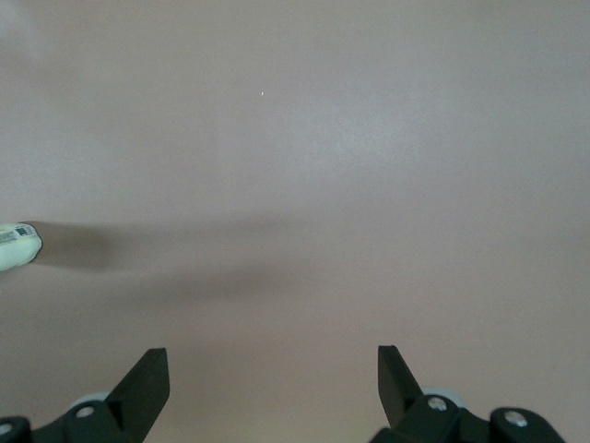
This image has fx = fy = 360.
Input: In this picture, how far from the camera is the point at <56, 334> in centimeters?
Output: about 63.2 centimetres
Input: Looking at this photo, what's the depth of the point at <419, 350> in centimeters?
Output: about 64.1 centimetres
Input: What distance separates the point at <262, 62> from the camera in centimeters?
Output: about 57.3 centimetres
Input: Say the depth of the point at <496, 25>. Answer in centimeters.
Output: about 56.7 centimetres
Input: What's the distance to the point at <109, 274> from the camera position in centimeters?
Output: about 61.8 centimetres
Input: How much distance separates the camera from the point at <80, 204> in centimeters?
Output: about 60.1 centimetres
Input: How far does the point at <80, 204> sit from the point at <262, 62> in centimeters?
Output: about 38.6 centimetres
